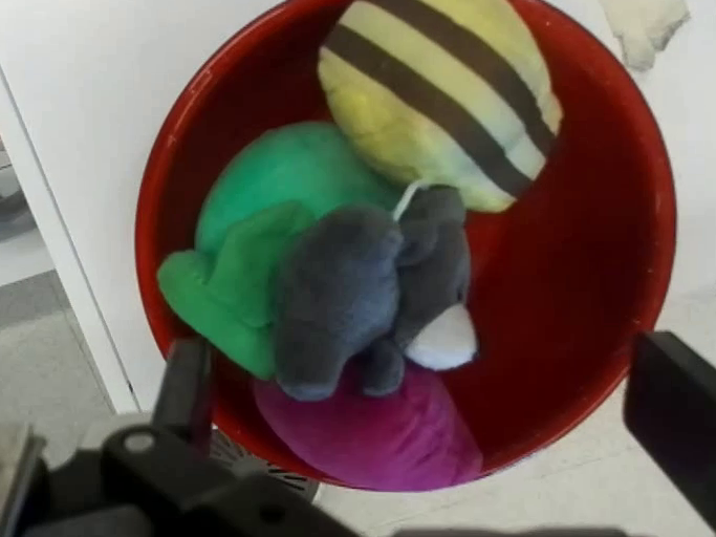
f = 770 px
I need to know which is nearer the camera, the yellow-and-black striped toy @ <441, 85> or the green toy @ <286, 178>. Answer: the yellow-and-black striped toy
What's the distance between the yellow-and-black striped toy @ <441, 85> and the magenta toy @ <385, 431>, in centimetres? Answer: roughly 9.7cm
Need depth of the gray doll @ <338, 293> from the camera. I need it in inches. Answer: roughly 7.5in
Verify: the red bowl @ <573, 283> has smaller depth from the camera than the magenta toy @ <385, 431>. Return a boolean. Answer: false
